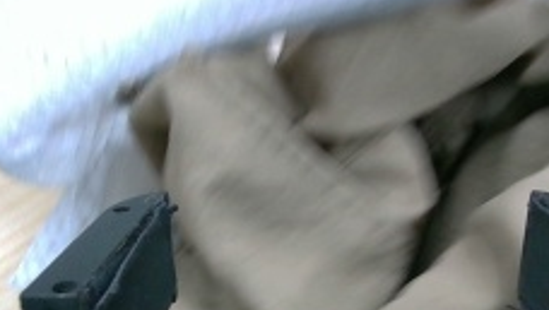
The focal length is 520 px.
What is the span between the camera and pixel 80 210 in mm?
231

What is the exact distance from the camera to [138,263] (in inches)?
3.20

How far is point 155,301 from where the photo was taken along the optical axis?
89 mm

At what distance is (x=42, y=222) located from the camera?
0.226 metres

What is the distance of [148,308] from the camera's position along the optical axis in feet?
0.279

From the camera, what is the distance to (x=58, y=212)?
22.9cm

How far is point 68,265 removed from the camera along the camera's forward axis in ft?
0.239

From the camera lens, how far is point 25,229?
0.224m

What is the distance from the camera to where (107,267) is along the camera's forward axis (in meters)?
0.073
